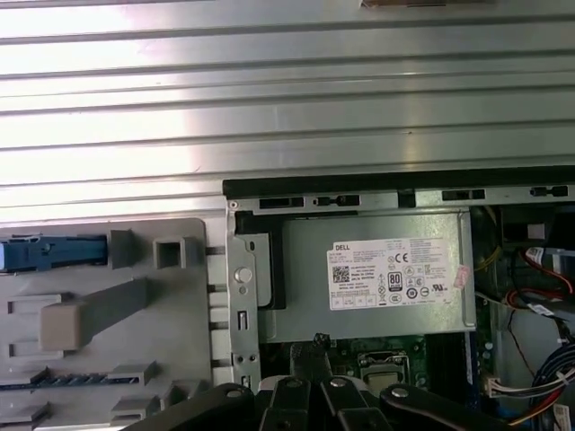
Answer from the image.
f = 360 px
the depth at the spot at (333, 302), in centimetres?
22.2 centimetres

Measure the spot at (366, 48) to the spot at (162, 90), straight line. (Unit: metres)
0.225 metres

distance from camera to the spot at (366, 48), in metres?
0.386 metres

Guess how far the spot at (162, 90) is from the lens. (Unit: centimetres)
38.1 centimetres

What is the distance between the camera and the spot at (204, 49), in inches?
15.1 inches

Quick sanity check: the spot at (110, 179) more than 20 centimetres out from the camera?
yes

